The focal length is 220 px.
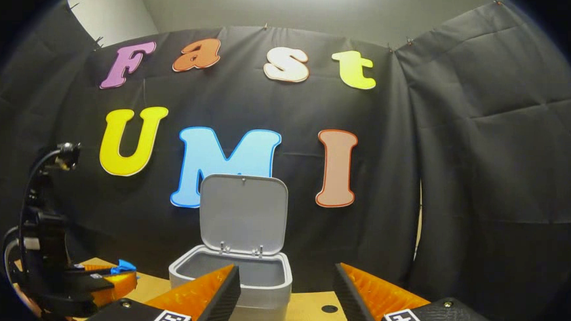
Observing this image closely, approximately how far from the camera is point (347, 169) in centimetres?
69.9

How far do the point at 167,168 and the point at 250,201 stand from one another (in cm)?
38.0

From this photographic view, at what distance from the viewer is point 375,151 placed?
737 millimetres

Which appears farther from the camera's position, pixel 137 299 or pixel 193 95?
pixel 193 95

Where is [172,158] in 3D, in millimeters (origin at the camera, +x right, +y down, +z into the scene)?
(-376, -14, 618)

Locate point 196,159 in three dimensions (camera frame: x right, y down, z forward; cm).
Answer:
(-28.1, -0.8, 61.4)

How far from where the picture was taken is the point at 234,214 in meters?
0.417

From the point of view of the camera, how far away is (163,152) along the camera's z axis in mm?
618

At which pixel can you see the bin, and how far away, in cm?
(242,310), 22.1 cm

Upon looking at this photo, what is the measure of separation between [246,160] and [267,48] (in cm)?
57.5

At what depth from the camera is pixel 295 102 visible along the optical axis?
2.363 ft

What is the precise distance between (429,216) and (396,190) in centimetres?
17.0

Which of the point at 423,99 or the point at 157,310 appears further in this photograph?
the point at 423,99

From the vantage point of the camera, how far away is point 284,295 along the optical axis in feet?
0.786

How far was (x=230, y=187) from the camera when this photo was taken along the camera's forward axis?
416 mm

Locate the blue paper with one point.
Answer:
(126, 265)

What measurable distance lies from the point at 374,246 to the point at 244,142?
641 millimetres

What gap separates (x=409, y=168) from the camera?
69.1 centimetres

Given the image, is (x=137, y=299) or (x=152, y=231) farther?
(x=152, y=231)
